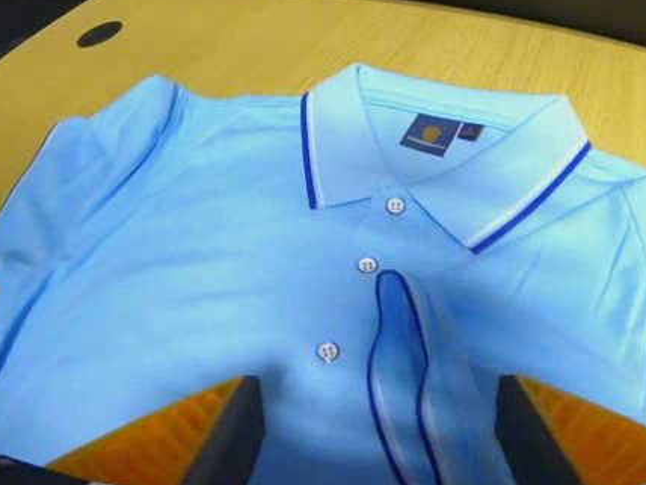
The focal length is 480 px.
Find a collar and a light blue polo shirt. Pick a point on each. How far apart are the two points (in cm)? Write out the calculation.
Collar: at (482, 194), depth ≈ 25.0 cm
Light blue polo shirt: at (375, 242), depth ≈ 23.7 cm
Gap in the image plane ≈ 6.2 cm
Depth gap = 25.0 − 23.7 = 1.3 cm
Straight-line distance = √(gap in the image plane² + depth gap²) = √(6.2² + 1.3²) = 6.3 cm
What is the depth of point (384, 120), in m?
0.30
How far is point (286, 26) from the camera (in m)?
0.41
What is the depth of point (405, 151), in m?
0.28
